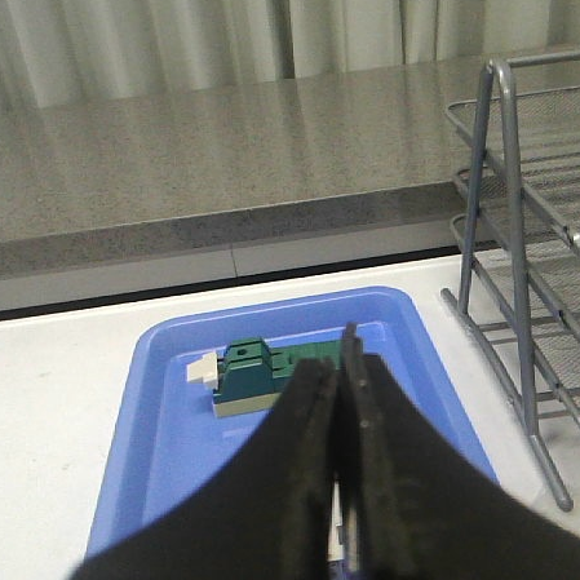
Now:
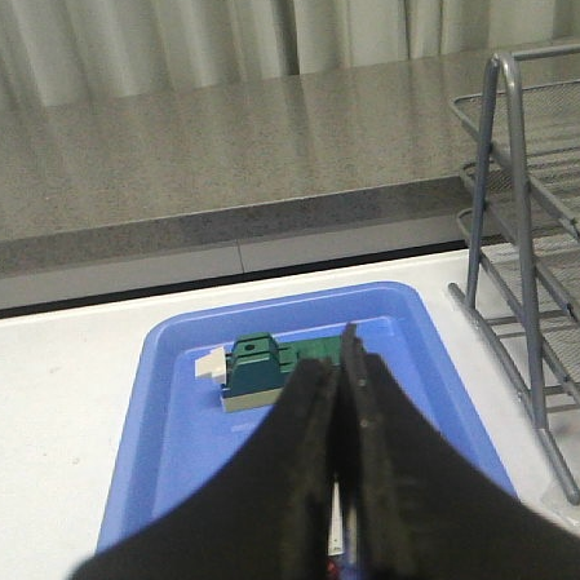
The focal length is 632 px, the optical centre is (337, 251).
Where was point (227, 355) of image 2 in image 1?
[219, 360]
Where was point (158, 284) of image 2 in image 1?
[150, 288]
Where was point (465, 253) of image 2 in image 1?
[458, 259]
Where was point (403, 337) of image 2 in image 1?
[396, 343]
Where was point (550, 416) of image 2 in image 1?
[541, 422]
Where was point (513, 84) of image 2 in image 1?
[507, 90]
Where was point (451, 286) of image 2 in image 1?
[444, 291]
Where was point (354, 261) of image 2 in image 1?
[347, 266]
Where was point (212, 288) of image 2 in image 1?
[205, 292]
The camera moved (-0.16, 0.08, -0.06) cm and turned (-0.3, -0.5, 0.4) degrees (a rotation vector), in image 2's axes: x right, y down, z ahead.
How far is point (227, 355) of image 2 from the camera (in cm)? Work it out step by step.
Same point in image 1: (219, 360)
Lens distortion: small
With the camera's turn undone = (219, 360) rotated by (0.3, 0.5, -0.4) degrees = (226, 357)
Disparity in y = 357 - 355 = 2 px, too small to triangulate
Estimated depth ~ 53.8 cm
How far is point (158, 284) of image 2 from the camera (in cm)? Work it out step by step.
Same point in image 1: (150, 288)
Lens distortion: small
With the camera's turn undone = (150, 288) rotated by (0.3, 0.5, -0.4) degrees = (156, 286)
Disparity in x = 156 - 158 = -2 px, too small to triangulate
Estimated depth ~ 72.3 cm
